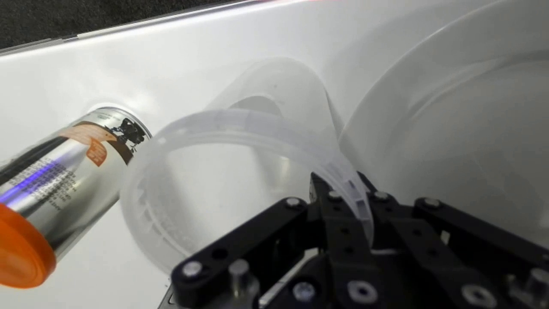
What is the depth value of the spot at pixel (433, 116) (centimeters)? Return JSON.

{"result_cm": 21}

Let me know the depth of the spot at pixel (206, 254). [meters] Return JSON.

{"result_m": 0.09}

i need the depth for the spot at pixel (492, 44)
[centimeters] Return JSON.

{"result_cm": 18}

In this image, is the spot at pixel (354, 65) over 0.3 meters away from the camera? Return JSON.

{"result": false}

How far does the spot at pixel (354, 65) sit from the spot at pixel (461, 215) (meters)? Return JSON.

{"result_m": 0.13}

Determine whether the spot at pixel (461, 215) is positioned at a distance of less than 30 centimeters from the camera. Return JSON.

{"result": true}

